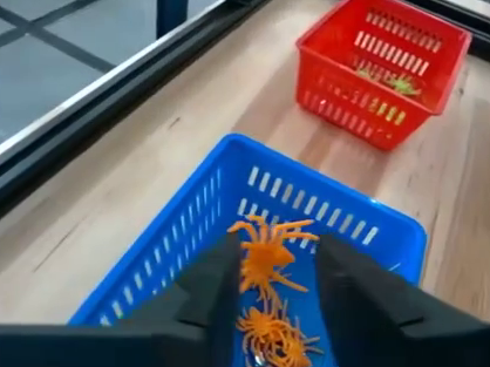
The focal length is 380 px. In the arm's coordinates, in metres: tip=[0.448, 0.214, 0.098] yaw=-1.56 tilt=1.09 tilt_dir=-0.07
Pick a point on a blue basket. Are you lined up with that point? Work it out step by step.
Blue basket: at (177, 242)
Going straight down, the gripper lands at: (235, 365)
Error right in the picture ≈ -0.034 m
Error up in the picture ≈ 0.044 m
Picture right, in the arm's axes = (cos(yaw), sin(yaw)) = (cos(-1.56), sin(-1.56)) = (0.011, -1.000)
Picture up, in the arm's axes = (-sin(yaw), cos(yaw)) = (1.000, 0.011)
Move = error right × picture right + error up × picture up = -0.034 × (0.011, -1.000) + 0.044 × (1.000, 0.011) = (0.044, 0.034) m
New position = tip + move = (0.448, 0.214) + (0.044, 0.034) = (0.492, 0.248) m
Length of the move = √(0.044² + 0.034²) = 0.056 m
Lined up (within 0.02 m)? 0.056 ≥ 0.02, so no
